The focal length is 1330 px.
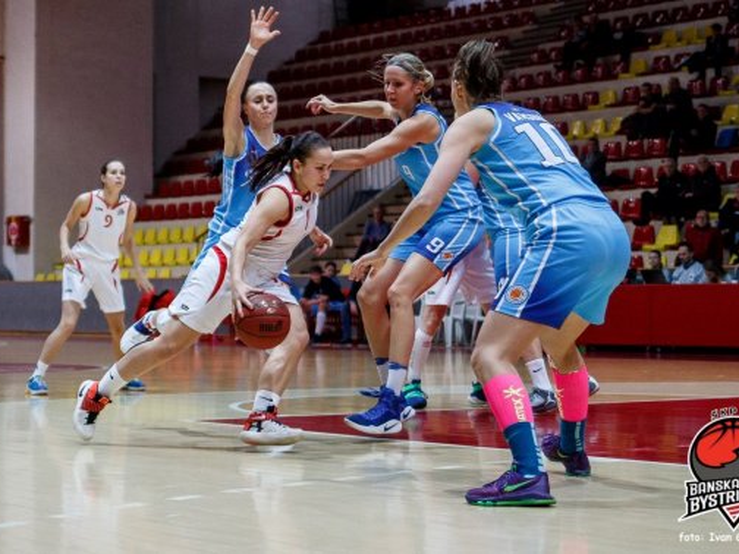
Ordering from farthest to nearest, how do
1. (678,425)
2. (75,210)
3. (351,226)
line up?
(351,226) → (75,210) → (678,425)

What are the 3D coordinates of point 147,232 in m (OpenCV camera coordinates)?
(-4.33, -0.87, 25.77)

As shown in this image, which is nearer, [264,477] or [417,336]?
[264,477]

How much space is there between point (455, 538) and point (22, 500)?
1.67 meters

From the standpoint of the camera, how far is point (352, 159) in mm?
6429

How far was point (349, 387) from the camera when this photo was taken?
34.6ft

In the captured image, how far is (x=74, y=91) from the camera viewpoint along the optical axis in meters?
27.0

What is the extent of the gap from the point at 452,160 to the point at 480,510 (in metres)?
1.30

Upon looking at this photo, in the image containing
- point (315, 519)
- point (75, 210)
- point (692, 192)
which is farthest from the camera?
point (692, 192)

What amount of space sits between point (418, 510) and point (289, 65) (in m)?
25.7

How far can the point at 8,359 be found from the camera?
14822 mm

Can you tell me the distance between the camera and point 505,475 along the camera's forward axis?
15.5 ft

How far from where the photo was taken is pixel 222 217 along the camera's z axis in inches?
287

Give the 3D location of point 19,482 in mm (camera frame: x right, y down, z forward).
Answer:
(-1379, 812, 5206)

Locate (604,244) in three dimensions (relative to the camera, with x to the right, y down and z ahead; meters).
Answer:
(0.87, -0.12, 4.91)

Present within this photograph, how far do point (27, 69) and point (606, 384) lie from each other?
742 inches

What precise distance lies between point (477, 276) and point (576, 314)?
3511 millimetres

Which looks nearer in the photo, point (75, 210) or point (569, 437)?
point (569, 437)

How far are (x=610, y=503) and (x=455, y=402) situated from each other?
4.26 m

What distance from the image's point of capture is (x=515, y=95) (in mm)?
22559

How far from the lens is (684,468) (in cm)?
558

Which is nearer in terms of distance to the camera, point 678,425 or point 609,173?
point 678,425

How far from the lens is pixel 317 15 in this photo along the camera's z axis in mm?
31387
